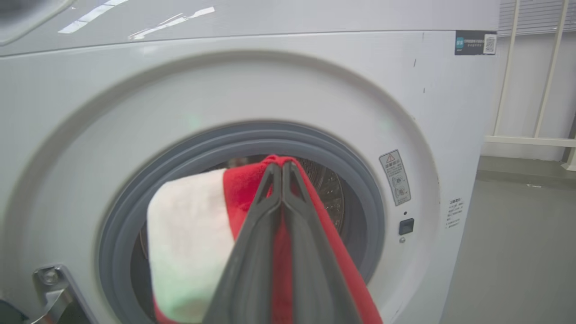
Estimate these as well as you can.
What distance is point (59,172) from the camera at? Give it in metres. Tell me briefly.
Somewhere near 0.186 m.
What distance is point (111,222) from the camera at? Give it in metres. Tell me briefly.
Somewhere near 0.211 m.
What distance is point (372,252) from the camera at? Give it in metres. Tell me briefly.
Somewhere near 0.314 m.
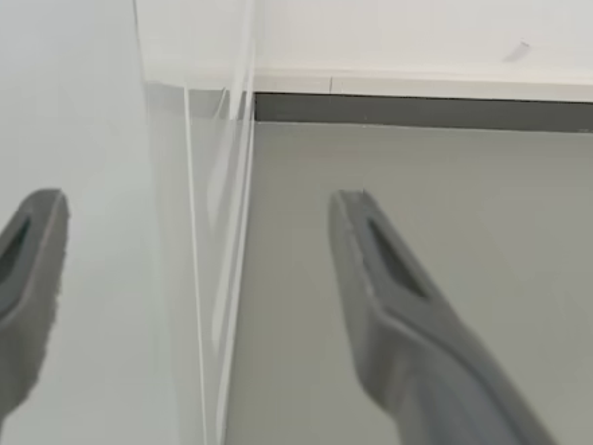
What distance is point (160,256) from the camera at? Give it in metres. Tell me briefly.
Somewhere near 0.196 m.
What distance is point (141,277) from the camera at? Give it in metres. Tell me briefly.
Somewhere near 0.202 m.
What distance is point (546,88) from the camera at? Give it in metres. Tell me briefly.
Somewhere near 0.814 m.
